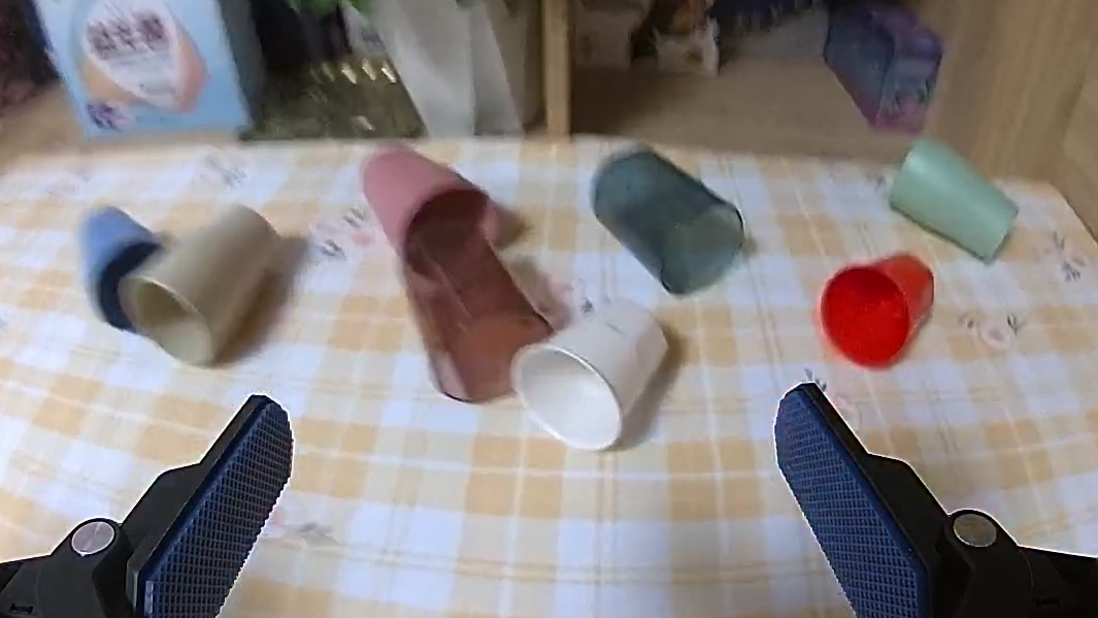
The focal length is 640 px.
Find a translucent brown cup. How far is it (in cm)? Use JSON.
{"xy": [476, 316], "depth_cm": 32.1}
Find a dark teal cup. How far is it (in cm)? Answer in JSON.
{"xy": [667, 218], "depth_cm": 39.0}
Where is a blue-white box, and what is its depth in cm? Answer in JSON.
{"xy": [146, 53], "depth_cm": 61.8}
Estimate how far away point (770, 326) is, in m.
0.391
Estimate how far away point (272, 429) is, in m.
0.102
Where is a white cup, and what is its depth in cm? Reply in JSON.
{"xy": [590, 378], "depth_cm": 32.4}
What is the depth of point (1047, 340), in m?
0.355
